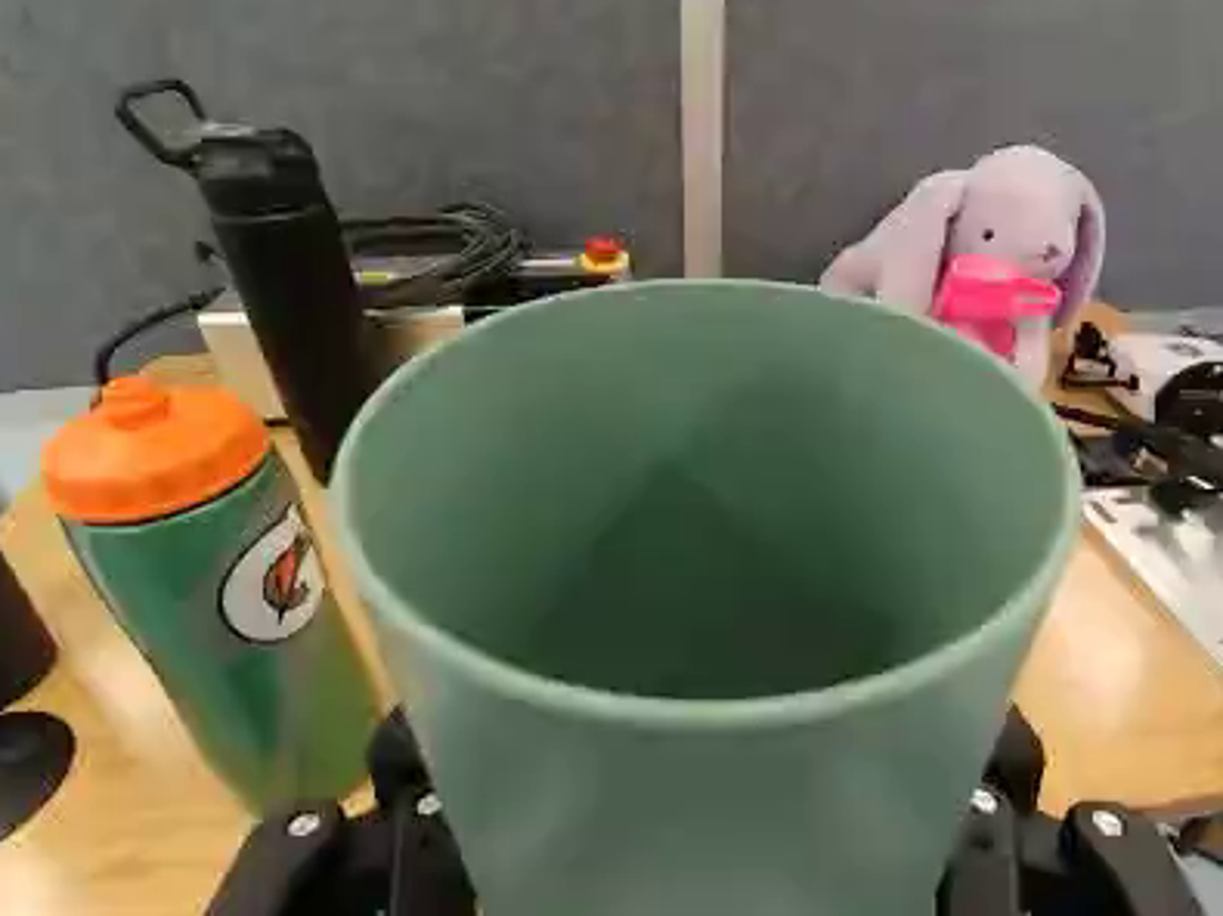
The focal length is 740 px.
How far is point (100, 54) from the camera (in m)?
0.646
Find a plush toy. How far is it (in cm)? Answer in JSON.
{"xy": [1026, 211], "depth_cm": 60.5}
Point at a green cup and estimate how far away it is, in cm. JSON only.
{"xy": [707, 552], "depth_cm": 12.9}
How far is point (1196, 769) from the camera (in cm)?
39.2
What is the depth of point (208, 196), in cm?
46.0
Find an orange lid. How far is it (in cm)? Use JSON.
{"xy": [159, 450], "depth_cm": 25.9}
